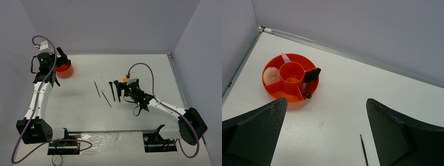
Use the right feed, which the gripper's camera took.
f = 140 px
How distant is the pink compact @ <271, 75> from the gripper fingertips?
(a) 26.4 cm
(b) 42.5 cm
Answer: (a)
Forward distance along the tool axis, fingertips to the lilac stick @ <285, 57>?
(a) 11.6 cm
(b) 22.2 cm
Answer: (b)
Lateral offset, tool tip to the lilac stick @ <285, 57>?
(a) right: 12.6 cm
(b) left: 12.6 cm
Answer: (b)
